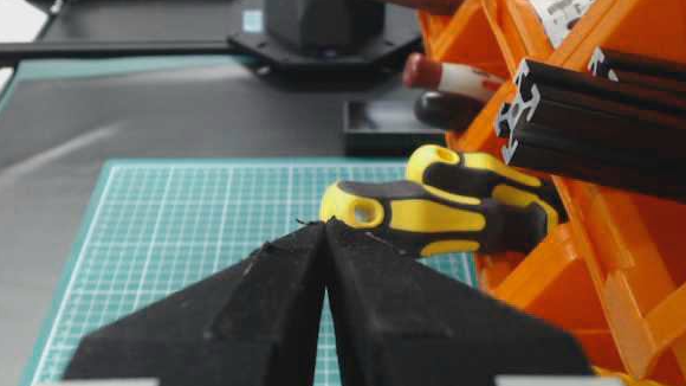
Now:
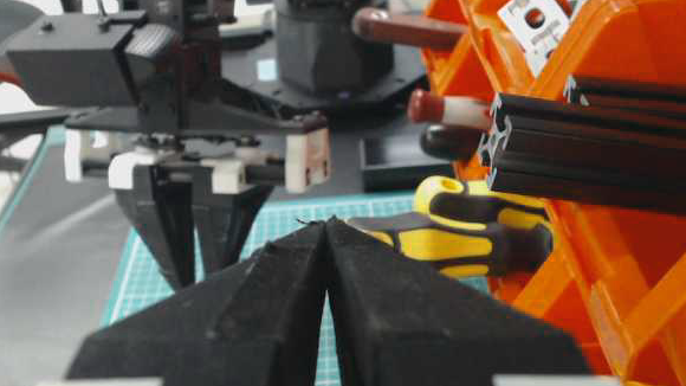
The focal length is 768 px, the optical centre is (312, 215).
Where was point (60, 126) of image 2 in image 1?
[33, 61]
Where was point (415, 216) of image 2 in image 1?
[407, 184]
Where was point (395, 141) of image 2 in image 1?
[381, 106]
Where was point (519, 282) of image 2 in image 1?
[510, 262]
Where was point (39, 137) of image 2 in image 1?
[10, 71]
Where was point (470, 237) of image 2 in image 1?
[462, 211]
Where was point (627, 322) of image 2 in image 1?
[649, 318]
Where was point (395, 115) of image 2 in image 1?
[384, 79]
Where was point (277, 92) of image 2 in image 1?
[262, 45]
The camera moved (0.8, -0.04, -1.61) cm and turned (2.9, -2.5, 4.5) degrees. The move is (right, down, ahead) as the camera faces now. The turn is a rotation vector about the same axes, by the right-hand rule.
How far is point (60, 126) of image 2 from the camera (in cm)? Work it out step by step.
Match in image 1: (33, 61)
Lens distortion: small
With the camera's turn undone = (33, 61) rotated by (-2.9, 2.5, -4.5) degrees = (63, 123)
Disparity in x = 63 - 60 = 3 px, too small to triangulate
Estimated depth ≈ 80.2 cm
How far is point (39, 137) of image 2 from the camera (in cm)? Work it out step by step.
Match in image 1: (10, 71)
Lens distortion: small
With the camera's turn undone = (10, 71) rotated by (-2.9, 2.5, -4.5) degrees = (42, 135)
Disparity in x = 42 - 39 = 3 px, too small to triangulate
Estimated depth ≈ 81.0 cm
